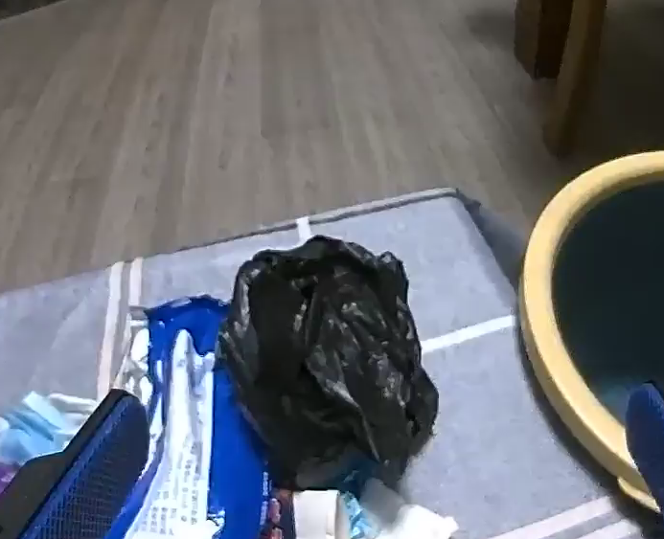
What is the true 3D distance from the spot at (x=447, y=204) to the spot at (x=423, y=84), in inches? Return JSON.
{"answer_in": 23.5}

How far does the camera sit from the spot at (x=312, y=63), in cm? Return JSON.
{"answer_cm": 100.7}

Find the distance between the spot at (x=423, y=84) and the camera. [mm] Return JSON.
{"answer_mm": 925}

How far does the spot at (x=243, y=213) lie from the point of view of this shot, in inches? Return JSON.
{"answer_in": 30.0}

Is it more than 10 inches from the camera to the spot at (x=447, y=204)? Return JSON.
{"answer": true}

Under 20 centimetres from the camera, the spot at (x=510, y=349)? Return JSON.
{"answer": false}

